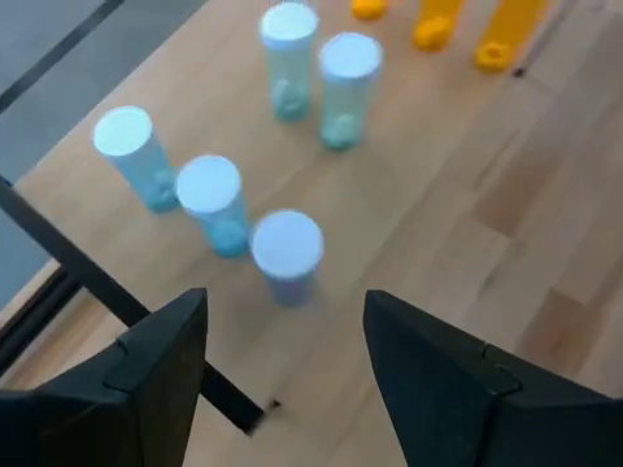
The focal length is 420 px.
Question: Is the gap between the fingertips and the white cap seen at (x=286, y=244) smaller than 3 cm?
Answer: no

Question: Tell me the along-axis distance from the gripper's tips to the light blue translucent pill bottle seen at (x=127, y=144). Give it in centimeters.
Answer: roughly 8.7 cm

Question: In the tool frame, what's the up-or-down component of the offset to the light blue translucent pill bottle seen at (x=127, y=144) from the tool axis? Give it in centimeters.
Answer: up 3.1 cm

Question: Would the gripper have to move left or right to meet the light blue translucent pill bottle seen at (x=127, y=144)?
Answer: left

